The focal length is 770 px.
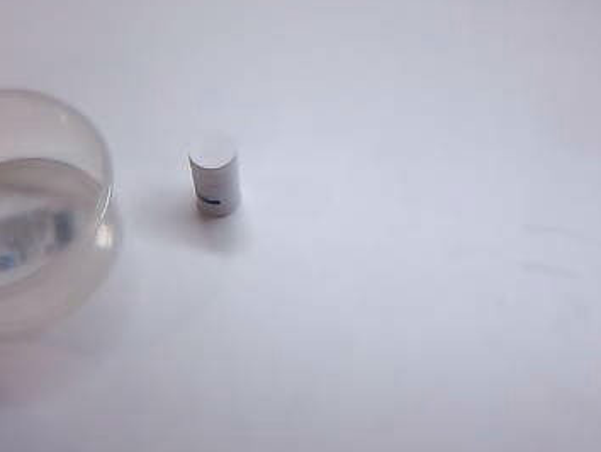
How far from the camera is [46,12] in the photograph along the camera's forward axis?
652mm

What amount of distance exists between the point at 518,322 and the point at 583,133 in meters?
0.171

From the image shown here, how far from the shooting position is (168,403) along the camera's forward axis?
1.627ft

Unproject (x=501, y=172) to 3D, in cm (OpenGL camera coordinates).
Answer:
(15.1, 4.0, -58.0)

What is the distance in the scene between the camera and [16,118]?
54.1 cm

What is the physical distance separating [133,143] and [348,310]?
8.31 inches

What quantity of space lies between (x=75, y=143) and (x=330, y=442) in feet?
0.864

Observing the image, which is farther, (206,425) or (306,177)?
(306,177)

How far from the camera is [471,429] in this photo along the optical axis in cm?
48.9

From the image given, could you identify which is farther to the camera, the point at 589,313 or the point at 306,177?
the point at 306,177

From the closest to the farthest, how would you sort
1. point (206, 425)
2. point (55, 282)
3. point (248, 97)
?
point (206, 425) → point (55, 282) → point (248, 97)

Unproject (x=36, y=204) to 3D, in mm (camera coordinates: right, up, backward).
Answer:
(-193, 16, -563)

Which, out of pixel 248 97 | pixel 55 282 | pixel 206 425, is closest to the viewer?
pixel 206 425

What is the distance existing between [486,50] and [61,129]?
346mm

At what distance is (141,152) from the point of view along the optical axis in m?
0.586

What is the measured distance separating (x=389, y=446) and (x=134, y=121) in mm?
306

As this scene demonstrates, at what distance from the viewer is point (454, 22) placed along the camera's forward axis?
650mm

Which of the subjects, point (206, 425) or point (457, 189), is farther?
point (457, 189)

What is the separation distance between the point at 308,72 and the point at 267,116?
5.5cm

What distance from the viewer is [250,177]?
1.889ft

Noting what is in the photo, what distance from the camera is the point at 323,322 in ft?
1.714

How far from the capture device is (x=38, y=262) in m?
0.540

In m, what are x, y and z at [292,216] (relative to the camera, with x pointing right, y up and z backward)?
(-0.006, 0.007, -0.560)
